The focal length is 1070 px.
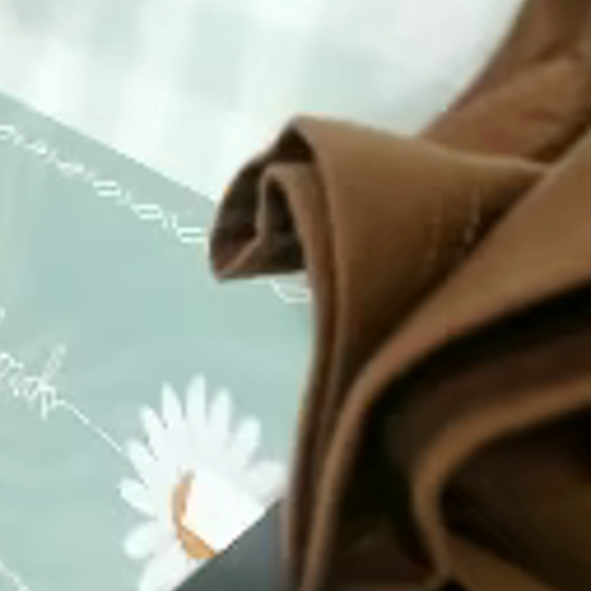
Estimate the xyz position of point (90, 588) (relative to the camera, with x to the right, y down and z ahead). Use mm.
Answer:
(-107, 153, 553)

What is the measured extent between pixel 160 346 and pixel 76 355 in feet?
0.245

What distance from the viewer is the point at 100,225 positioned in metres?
0.546

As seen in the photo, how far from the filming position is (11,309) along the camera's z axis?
61.3 cm

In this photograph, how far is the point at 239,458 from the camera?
46.5cm

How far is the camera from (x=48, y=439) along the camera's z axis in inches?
22.97

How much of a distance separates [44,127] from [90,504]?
20.6cm

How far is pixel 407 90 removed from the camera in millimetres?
397

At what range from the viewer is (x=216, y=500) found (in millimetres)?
477

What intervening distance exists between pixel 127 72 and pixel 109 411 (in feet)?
0.558

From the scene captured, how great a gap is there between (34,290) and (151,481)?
14.4cm

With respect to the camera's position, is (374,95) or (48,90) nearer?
(374,95)

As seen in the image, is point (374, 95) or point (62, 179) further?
point (62, 179)

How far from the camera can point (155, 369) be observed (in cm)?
51.1

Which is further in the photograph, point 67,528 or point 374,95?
point 67,528

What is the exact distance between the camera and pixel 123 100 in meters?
0.531

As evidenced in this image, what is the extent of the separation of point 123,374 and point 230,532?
0.349ft

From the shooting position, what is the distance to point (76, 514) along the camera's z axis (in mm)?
563

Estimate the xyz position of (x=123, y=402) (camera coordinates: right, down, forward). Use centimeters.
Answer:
(-8.6, 5.4, 53.2)

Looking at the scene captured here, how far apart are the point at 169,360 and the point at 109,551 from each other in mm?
112

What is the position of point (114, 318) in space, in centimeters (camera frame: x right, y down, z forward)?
(-9.1, 1.2, 53.7)
